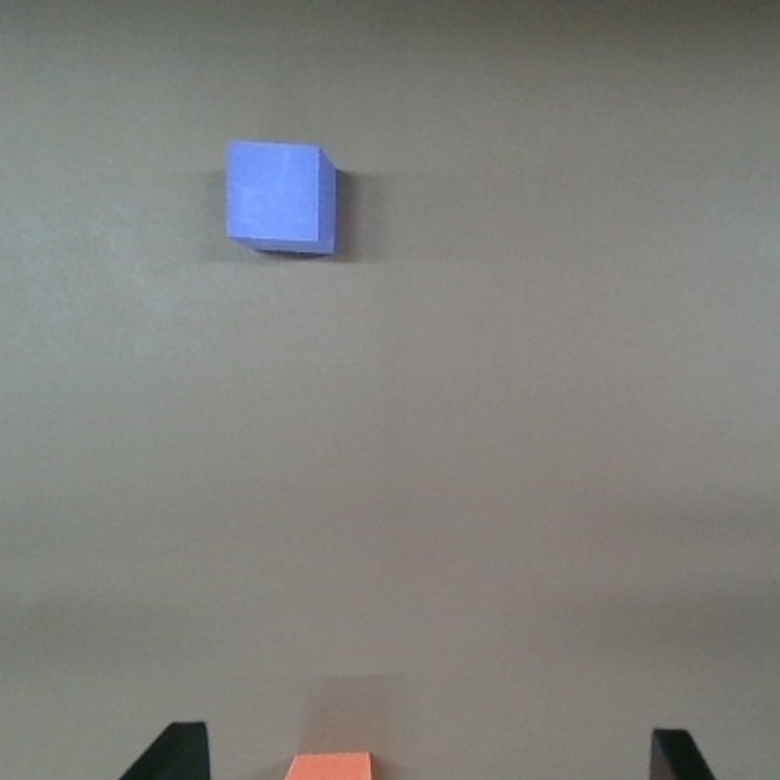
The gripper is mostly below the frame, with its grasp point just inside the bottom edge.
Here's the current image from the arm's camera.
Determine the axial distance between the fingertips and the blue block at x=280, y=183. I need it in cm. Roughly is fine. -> approx. 34 centimetres
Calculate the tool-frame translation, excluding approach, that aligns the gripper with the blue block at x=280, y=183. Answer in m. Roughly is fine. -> left 0.12 metres, up 0.20 metres
